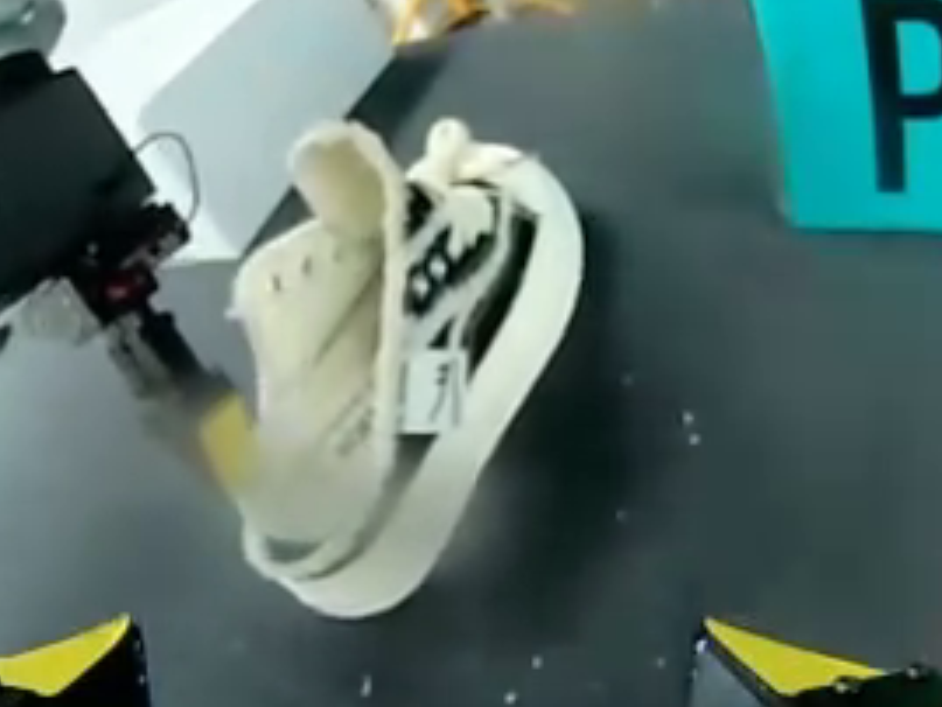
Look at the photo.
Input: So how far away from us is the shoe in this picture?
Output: About 29.3 centimetres.
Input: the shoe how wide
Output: It's about 13.6 centimetres across.
